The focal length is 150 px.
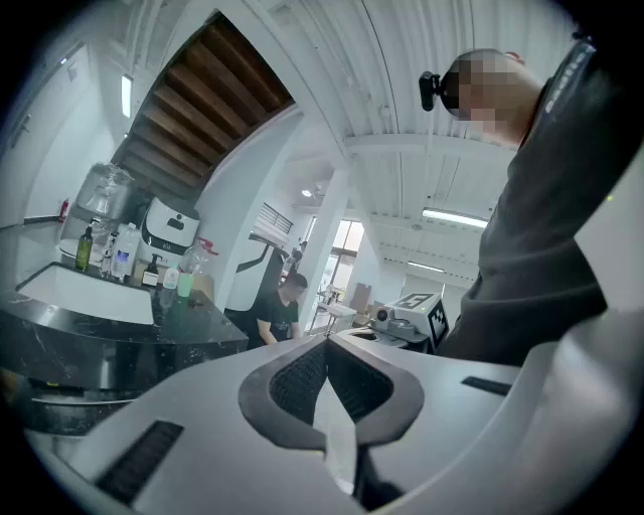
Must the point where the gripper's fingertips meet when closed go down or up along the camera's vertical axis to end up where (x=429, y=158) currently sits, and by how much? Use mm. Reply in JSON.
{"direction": "up", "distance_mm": 1093}

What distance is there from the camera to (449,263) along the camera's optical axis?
11.974 feet

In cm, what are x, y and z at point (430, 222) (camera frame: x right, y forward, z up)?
(214.3, 265.6, 71.3)

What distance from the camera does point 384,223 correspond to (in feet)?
10.251

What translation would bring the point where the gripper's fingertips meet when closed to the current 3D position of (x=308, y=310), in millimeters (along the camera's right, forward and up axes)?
(-185, 1598, -555)

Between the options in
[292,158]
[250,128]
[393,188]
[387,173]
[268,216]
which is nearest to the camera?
[250,128]

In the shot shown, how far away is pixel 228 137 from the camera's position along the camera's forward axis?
1380 millimetres

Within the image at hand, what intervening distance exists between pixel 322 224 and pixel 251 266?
92.8 centimetres

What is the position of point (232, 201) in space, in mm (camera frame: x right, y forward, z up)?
(-847, 1251, 529)

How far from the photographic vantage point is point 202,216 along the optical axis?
60.51 inches

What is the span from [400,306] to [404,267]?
16.462ft

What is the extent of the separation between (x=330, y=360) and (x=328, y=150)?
81.43 inches

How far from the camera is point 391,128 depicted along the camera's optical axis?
1.278 meters

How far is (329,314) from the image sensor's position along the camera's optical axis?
2.496 metres

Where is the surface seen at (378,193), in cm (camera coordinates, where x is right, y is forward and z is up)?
(98.8, 251.4, 115.8)

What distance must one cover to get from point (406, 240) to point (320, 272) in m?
3.152

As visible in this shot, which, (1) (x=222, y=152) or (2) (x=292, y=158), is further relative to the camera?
(2) (x=292, y=158)

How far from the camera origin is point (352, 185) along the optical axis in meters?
1.996

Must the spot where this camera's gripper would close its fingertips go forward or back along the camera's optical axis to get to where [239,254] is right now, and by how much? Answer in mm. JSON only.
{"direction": "forward", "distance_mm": 981}

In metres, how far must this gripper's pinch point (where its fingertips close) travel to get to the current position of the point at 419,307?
0.143

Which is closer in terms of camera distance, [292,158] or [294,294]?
[294,294]

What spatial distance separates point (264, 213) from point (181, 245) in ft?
9.158

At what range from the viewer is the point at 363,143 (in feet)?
4.876

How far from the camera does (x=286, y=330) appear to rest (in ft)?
4.258

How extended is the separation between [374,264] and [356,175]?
3185 mm

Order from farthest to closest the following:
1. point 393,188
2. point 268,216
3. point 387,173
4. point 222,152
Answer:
point 268,216
point 393,188
point 387,173
point 222,152
